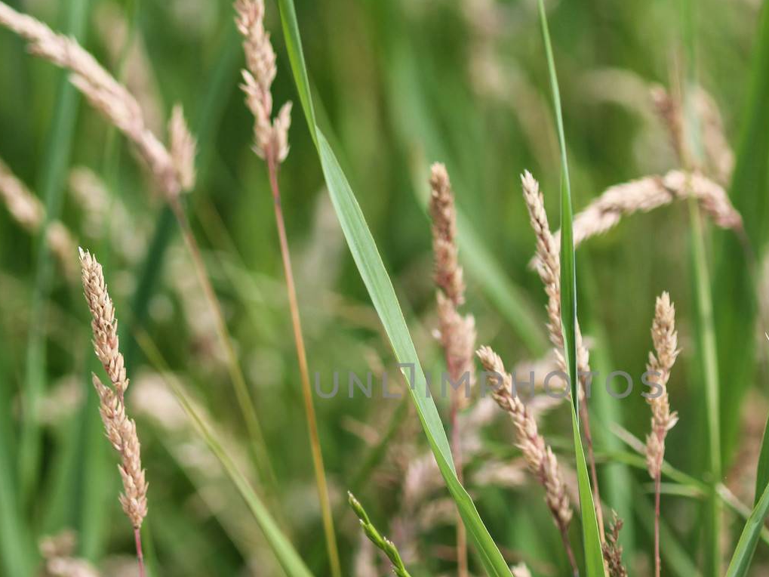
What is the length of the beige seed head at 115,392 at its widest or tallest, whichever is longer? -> 67 millimeters
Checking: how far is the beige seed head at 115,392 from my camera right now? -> 302 millimeters
